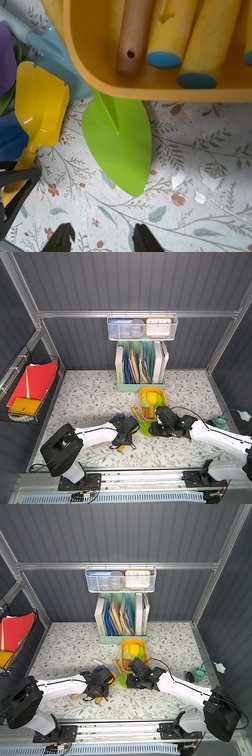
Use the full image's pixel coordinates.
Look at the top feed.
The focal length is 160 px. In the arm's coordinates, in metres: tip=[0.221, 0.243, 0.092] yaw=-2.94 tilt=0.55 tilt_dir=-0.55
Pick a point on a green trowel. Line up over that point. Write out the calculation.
Green trowel: at (117, 144)
Going straight down, the gripper lands at: (135, 187)
Gap right in the picture ≈ -0.020 m
Gap up in the picture ≈ 0.040 m
Picture right, in the arm's axes = (cos(yaw), sin(yaw)) = (cos(-2.94), sin(-2.94)) = (-0.980, -0.200)
Picture up, in the arm's axes = (-sin(yaw), cos(yaw)) = (0.200, -0.980)
Move = gap right × picture right + gap up × picture up = -0.020 × (-0.980, -0.200) + 0.040 × (0.200, -0.980) = (0.028, -0.035) m
Goal = tip + move = (0.221, 0.243) + (0.028, -0.035) = (0.249, 0.208) m
Length of the move = √(0.028² + (-0.035)²) = 0.045 m
Lined up before moving (within 0.02 m)? 0.045 ≥ 0.02, so no
